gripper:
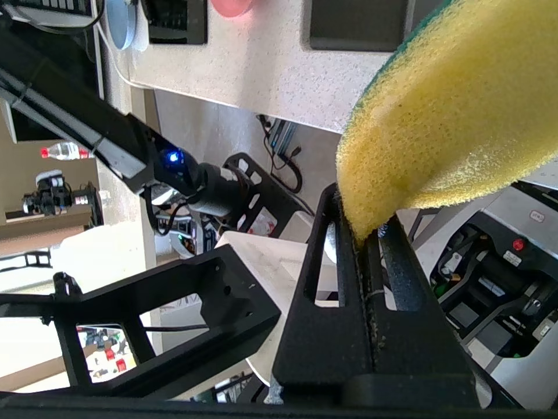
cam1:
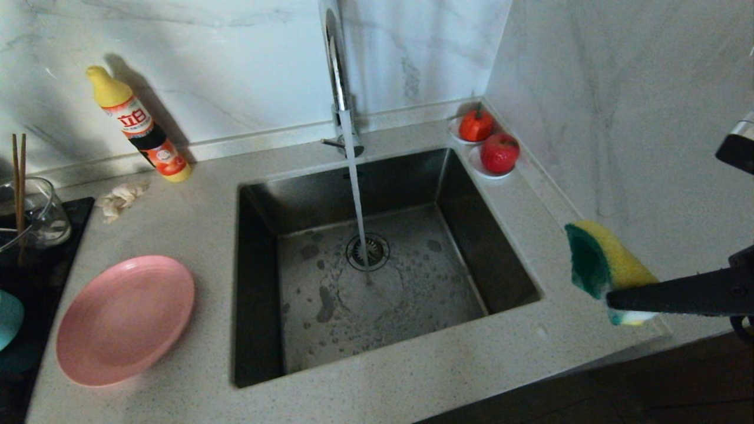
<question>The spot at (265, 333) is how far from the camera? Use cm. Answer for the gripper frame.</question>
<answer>29.1</answer>
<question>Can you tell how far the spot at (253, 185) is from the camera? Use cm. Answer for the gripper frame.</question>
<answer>69.0</answer>
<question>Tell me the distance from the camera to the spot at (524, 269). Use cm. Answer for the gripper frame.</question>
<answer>88.7</answer>
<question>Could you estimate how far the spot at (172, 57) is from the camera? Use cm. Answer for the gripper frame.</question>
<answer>88.8</answer>
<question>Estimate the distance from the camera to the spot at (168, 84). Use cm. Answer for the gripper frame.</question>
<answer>92.9</answer>
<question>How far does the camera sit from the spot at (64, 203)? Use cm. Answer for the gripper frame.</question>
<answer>223.4</answer>
